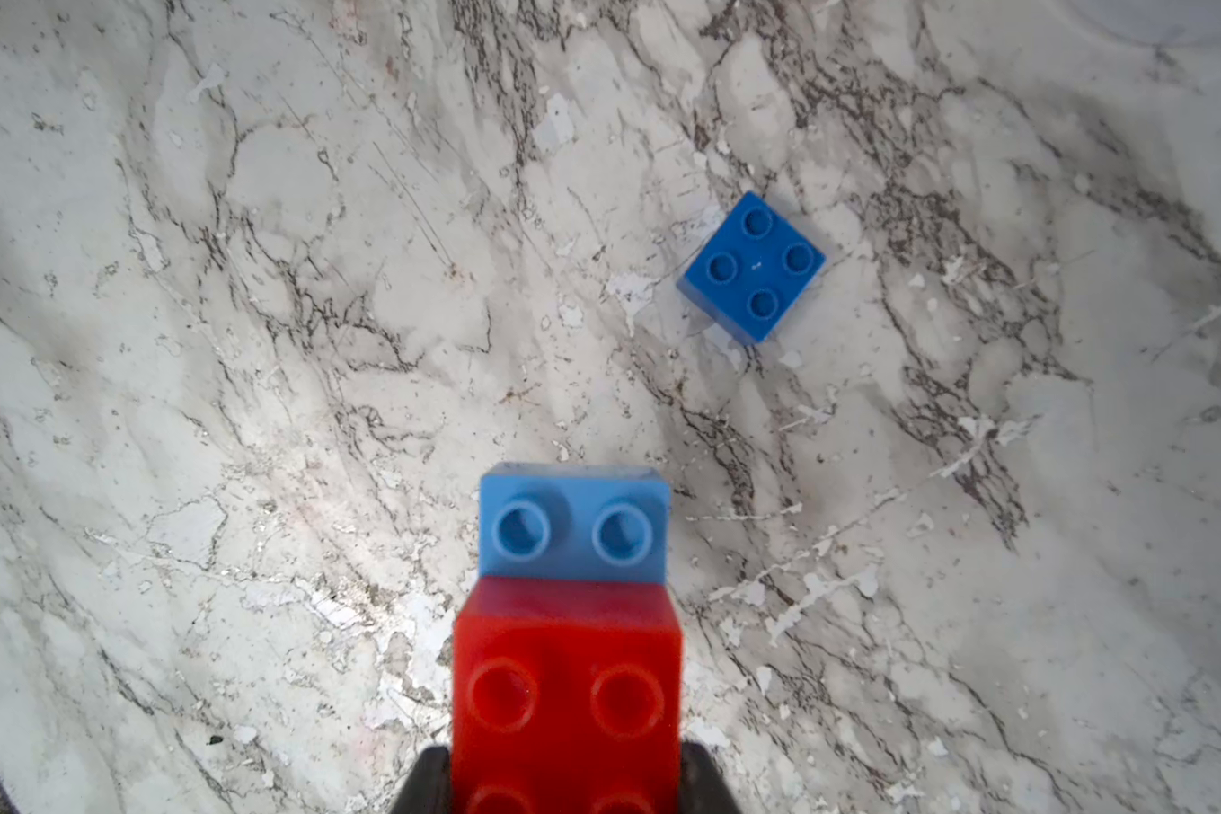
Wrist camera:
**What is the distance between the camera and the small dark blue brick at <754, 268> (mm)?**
187 millimetres, roughly.

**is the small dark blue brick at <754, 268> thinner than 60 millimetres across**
yes

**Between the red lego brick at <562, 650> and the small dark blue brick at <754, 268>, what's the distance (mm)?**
roughly 146 millimetres

